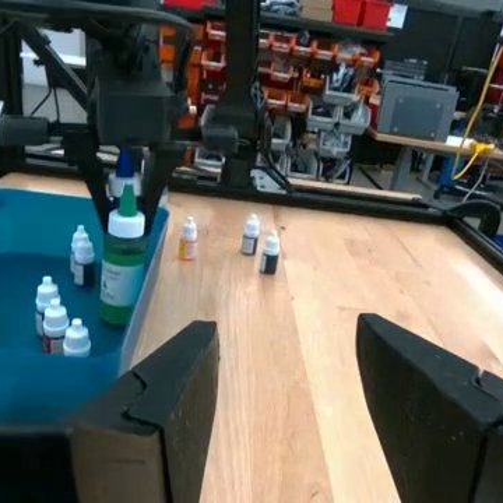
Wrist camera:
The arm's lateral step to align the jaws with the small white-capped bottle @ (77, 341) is 0.117 m left.
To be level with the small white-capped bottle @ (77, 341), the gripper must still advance 0.151 m.
